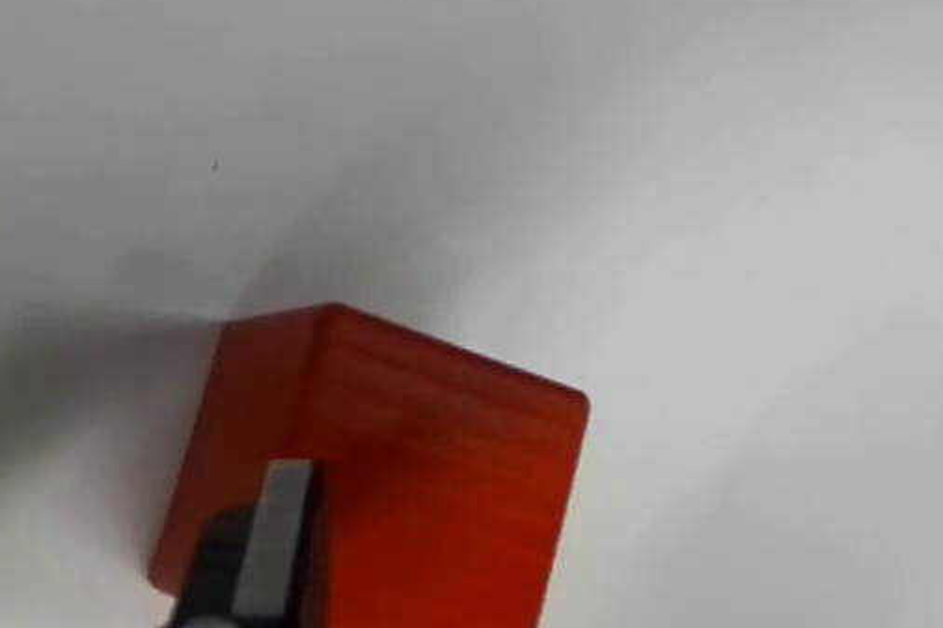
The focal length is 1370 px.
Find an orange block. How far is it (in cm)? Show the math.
Location: (442, 522)
Edge pixels: (191, 432), (557, 546)
Span in pixels = √((557 − 191)² + (546 − 432)²) = 383 px
Physical span ≈ 6.5 cm
Distance from the camera = focal length × physical span / span in pixels = 1370 × 6.5 / 383 = 23.3 cm
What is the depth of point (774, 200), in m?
0.303
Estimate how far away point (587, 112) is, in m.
0.280
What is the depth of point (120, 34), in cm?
23.6
